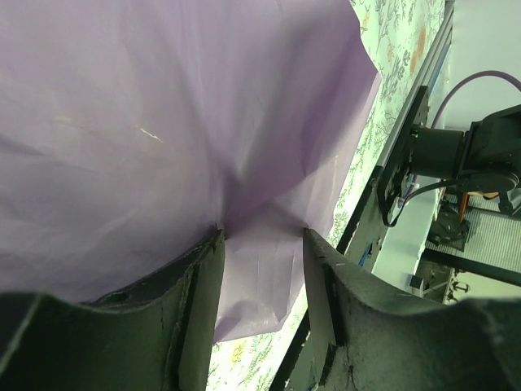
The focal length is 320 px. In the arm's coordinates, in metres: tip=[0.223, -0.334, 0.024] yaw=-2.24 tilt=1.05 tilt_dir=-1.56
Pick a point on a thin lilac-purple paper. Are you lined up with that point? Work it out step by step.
Thin lilac-purple paper: pixel (164, 121)
Spot straight below the gripper: (245, 234)
Gap right in the image: about -0.036 m
Gap up in the image: about 0.055 m
Image right, in the arm's axes = (cos(yaw), sin(yaw)) = (cos(-2.24), sin(-2.24)) = (-0.620, -0.784)
Image up, in the arm's axes = (-sin(yaw), cos(yaw)) = (0.784, -0.620)
Move = gap right * image right + gap up * image up = -0.036 * (-0.620, -0.784) + 0.055 * (0.784, -0.620) = (0.065, -0.006) m
Target = tip + move = (0.223, -0.334) + (0.065, -0.006) = (0.288, -0.340) m
Length of the move = sqrt(0.065^2 + (-0.006)^2) = 0.065 m
Lined up (within 0.02 m)? 0.065 >= 0.02, so no
